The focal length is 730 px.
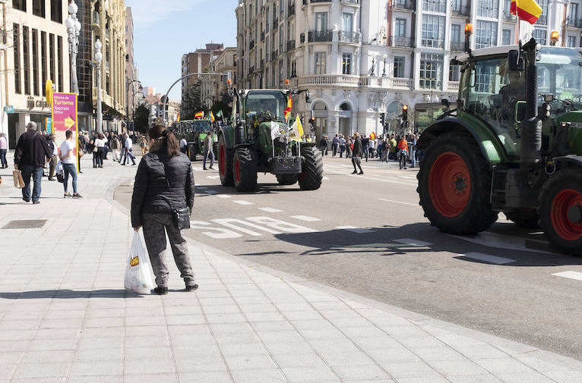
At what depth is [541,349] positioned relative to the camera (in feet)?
18.2

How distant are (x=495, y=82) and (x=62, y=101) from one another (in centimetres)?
1528

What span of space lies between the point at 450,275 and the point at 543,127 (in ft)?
10.3

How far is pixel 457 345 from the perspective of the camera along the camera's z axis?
541 cm

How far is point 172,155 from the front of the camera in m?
7.26

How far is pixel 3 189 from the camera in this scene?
20912 millimetres

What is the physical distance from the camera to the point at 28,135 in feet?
50.7

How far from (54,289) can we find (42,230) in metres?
5.21

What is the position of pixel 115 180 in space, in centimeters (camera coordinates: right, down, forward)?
(-623, -39, 2568)

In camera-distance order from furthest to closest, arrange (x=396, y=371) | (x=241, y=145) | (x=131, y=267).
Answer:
(x=241, y=145)
(x=131, y=267)
(x=396, y=371)

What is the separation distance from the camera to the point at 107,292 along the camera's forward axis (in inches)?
287

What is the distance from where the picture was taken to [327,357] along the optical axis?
508 cm

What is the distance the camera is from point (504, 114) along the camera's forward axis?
11.2 metres

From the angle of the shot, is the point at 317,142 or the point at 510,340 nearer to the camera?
the point at 510,340

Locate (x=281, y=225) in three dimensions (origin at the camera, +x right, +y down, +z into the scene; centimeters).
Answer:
(-18, 63, 1327)

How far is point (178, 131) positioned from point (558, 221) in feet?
128

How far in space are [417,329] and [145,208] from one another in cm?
296

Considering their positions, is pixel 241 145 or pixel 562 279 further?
pixel 241 145

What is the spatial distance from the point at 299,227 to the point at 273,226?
54cm

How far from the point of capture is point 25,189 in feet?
55.3

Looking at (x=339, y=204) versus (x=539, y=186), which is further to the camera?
(x=339, y=204)

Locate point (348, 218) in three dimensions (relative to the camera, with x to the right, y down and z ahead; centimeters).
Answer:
(111, 54, 1420)

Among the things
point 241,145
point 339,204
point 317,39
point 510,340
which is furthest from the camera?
point 317,39
